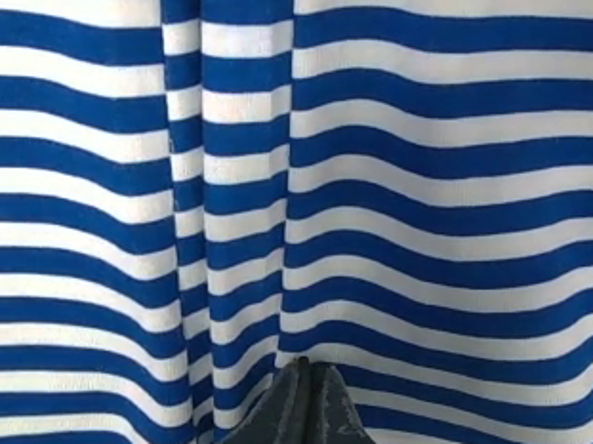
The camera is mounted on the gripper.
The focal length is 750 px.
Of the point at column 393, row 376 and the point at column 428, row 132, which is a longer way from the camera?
The point at column 393, row 376.
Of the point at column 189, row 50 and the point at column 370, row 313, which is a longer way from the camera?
The point at column 370, row 313.
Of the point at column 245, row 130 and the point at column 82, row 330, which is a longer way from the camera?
The point at column 82, row 330.
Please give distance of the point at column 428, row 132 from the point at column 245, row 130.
3.0 cm.
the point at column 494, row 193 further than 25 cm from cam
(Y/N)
N.
